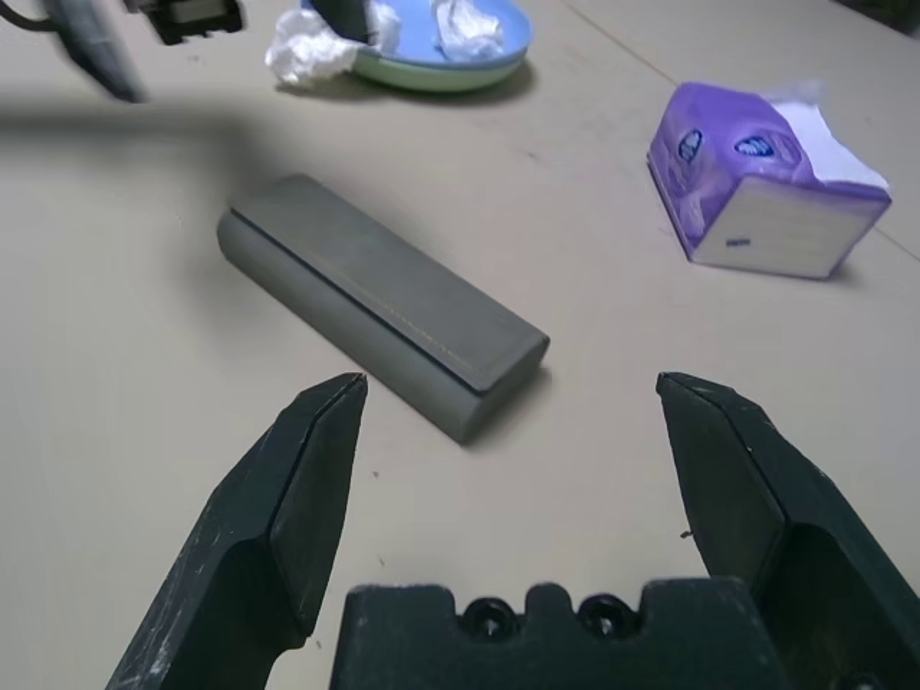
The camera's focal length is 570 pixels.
Query: In this picture, how far from the camera is the case?
Result: 231 millimeters
Query: Set the gripper width for the case: how wide is it?
Result: 57 millimeters
